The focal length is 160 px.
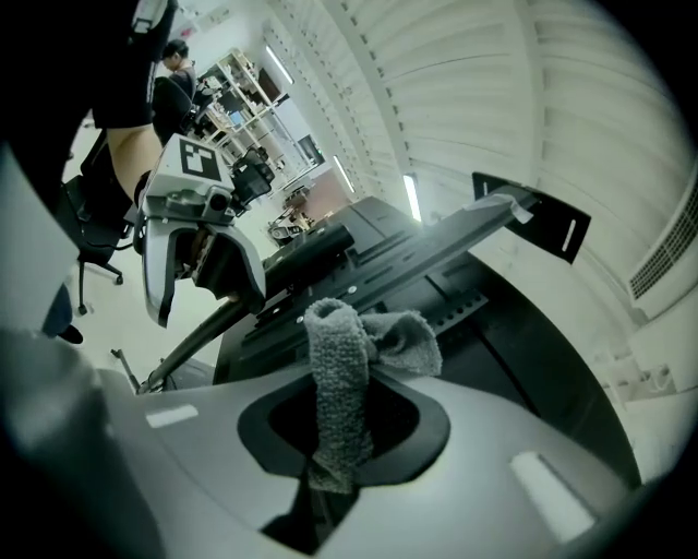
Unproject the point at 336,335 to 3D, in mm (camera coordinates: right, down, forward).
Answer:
(-6, 26, 75)

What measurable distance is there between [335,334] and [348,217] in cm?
60.4

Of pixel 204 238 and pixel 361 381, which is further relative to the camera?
pixel 204 238

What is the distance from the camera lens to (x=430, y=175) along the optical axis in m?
1.856

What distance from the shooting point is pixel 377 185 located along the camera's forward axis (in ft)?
12.129

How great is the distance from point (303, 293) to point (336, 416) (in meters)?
0.223

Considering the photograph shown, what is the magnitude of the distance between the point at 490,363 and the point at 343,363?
21.5 cm

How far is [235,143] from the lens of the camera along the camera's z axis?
10.076ft

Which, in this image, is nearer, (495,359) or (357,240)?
(495,359)

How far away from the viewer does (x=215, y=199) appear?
5.13 inches

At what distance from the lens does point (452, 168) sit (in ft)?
4.731

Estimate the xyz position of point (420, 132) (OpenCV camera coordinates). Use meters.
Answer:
(0.834, -1.730, 1.464)

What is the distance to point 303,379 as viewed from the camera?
7.3cm

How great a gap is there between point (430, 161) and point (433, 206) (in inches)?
29.01

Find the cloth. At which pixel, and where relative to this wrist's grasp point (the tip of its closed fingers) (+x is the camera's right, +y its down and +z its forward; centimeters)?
(351, 360), offset (0.8, -1.4, -3.1)

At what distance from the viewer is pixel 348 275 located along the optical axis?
0.822ft

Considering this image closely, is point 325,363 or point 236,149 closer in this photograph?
point 325,363

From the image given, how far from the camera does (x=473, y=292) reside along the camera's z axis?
0.658 ft
